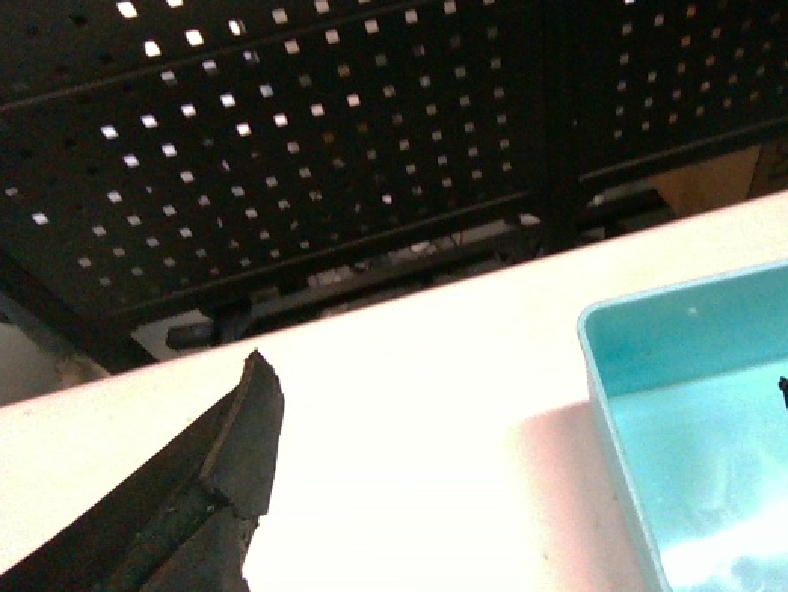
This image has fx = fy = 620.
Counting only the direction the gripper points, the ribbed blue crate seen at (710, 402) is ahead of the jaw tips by 7.6in.
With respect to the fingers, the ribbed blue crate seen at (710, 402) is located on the right.
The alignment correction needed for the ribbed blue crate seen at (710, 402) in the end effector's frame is 5.0in right and 7.6in down.
